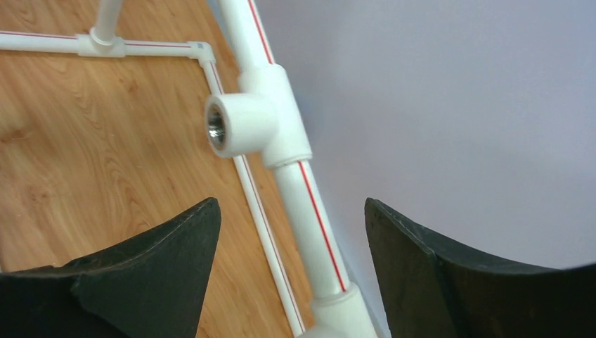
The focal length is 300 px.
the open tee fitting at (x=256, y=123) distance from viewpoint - 17.3 cm.
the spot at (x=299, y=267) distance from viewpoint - 63.8 cm.
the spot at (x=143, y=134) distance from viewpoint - 52.0 cm.
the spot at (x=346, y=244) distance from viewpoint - 71.5 cm.
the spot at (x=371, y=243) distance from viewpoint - 14.1 cm.
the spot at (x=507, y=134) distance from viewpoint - 42.2 cm.
